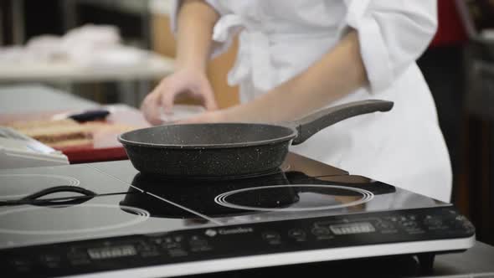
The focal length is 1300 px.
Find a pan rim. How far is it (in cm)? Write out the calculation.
Location: (211, 146)
Edge pixels: (119, 141), (296, 136)
Size in pixels = √((296 − 119)² + (141 − 136)²) = 177 px
Physical size ≈ 24.7 cm
Distance from the camera = focal length × physical size ÷ size in pixels = 1300 × 24.7 ÷ 177 = 181.4 cm
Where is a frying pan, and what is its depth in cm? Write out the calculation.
Location: (228, 145)
Edge pixels: (131, 160), (392, 107)
Size in pixels = √((392 − 131)² + (160 − 107)²) = 266 px
Physical size ≈ 37.0 cm
Distance from the camera = focal length × physical size ÷ size in pixels = 1300 × 37.0 ÷ 266 = 180.8 cm
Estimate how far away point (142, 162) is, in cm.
179.8
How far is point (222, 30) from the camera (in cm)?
257.6
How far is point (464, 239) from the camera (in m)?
1.576
